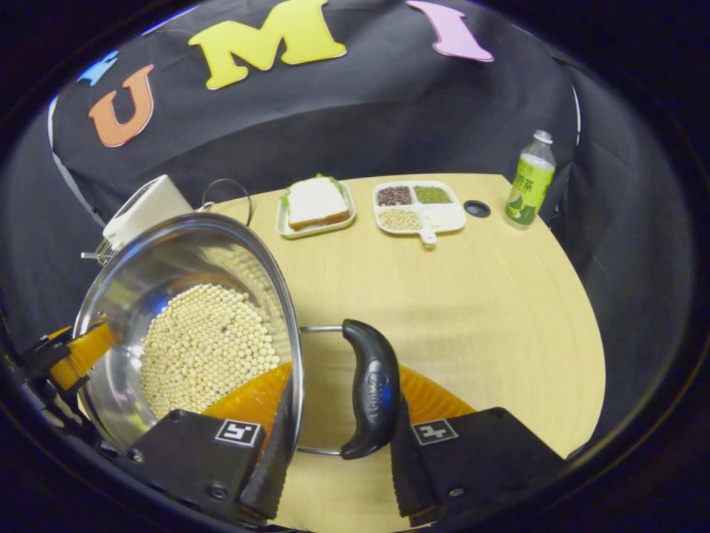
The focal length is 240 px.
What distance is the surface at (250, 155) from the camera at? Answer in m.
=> 0.544
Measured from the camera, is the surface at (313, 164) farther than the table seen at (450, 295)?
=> yes
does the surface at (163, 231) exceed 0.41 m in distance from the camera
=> no
